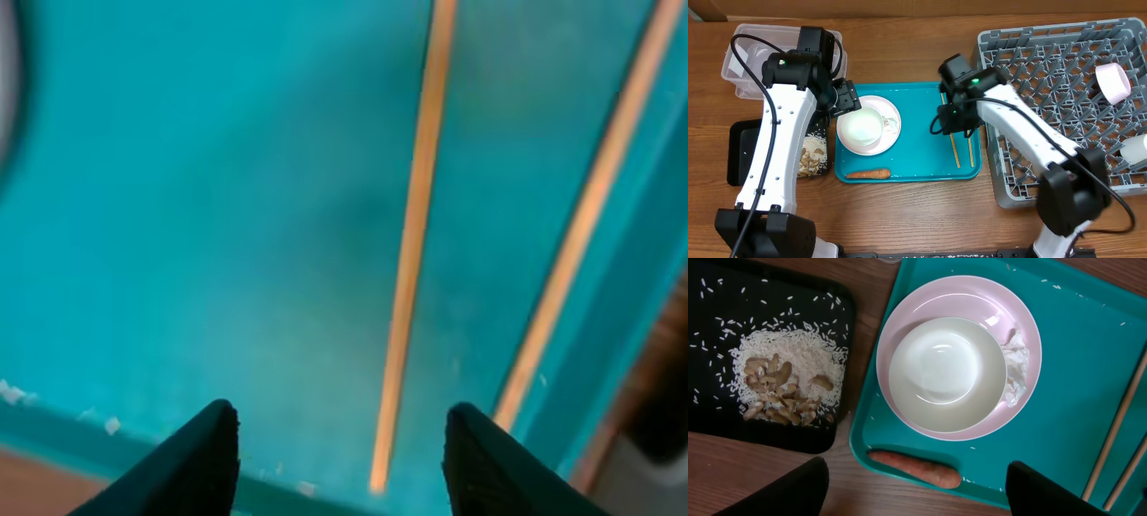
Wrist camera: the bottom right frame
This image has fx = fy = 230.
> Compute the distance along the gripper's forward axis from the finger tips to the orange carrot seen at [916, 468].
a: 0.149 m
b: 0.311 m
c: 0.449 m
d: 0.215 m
a
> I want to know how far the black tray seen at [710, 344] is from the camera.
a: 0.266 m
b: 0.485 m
a
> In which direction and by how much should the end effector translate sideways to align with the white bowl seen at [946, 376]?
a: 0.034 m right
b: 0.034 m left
a
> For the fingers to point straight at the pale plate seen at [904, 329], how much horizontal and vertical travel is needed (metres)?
0.015 m left, 0.015 m up
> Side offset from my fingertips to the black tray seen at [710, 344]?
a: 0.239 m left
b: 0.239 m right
a
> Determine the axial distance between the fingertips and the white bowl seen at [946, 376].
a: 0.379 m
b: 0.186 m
b
